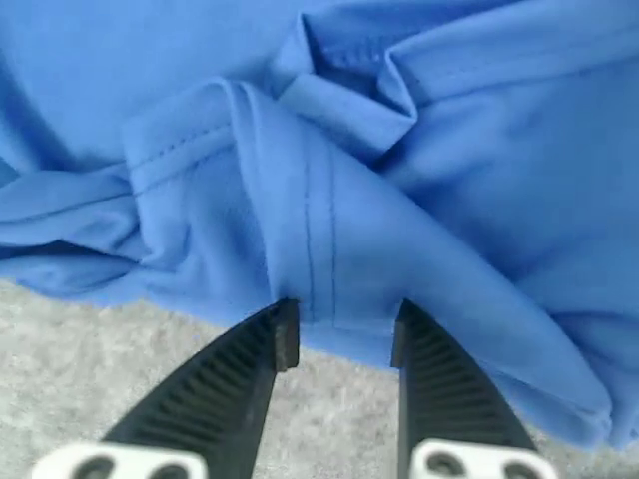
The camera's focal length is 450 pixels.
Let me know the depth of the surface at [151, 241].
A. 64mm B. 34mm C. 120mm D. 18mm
C
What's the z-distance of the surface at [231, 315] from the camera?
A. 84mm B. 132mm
B
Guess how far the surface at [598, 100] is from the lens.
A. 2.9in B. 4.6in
B
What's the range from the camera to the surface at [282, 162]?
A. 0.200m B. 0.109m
B
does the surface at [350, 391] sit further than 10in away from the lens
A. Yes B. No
B
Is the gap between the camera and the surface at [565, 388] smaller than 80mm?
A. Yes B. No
B
